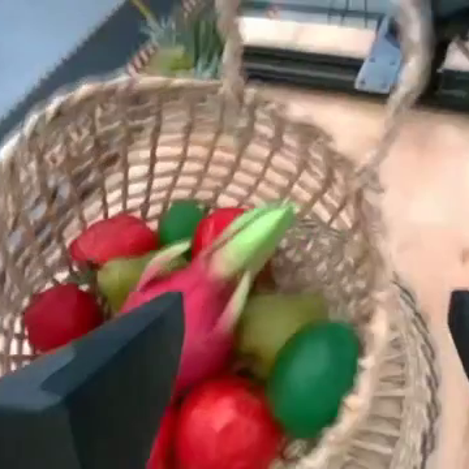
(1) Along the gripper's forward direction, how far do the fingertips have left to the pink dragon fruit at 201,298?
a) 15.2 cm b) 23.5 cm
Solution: a
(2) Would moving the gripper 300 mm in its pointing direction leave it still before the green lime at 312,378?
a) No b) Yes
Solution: a
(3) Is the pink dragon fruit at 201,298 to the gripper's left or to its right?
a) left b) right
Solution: a
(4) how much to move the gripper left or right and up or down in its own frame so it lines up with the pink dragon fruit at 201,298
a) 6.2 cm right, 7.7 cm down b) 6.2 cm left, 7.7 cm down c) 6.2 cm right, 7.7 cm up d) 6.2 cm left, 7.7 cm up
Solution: b
